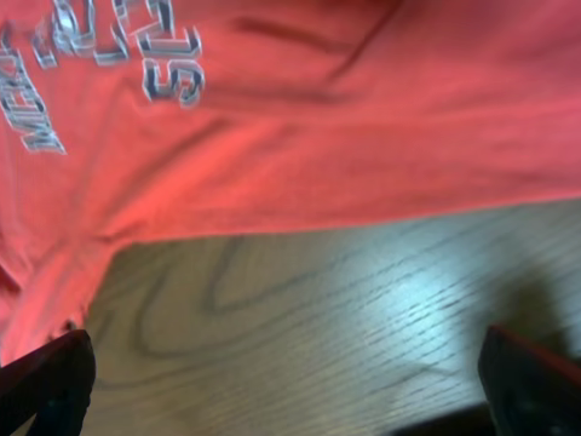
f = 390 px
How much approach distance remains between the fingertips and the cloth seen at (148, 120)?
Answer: 22.0 centimetres.
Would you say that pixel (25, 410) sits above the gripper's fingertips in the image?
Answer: No.
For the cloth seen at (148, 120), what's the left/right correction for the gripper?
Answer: Left by 10.1 centimetres.
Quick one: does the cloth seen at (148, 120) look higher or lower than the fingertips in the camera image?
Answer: Higher.
